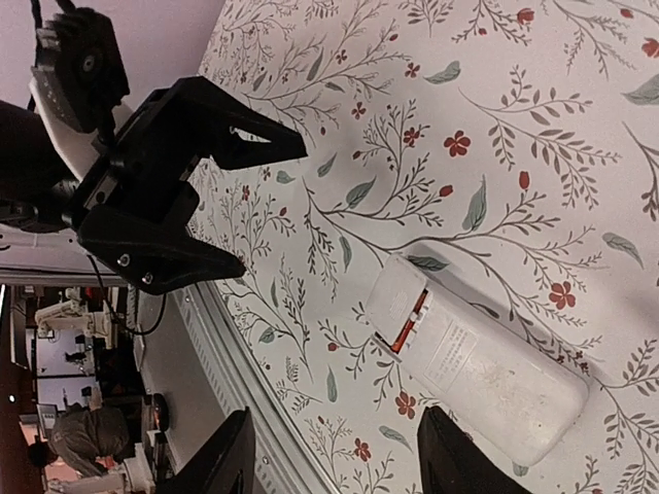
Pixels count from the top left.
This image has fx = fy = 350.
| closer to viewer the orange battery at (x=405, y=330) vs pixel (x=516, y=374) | pixel (x=516, y=374) |
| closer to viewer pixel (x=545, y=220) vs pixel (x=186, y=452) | pixel (x=545, y=220) |
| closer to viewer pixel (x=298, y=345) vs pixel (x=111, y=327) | pixel (x=298, y=345) |
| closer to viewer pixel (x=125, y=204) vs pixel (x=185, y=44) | pixel (x=125, y=204) |
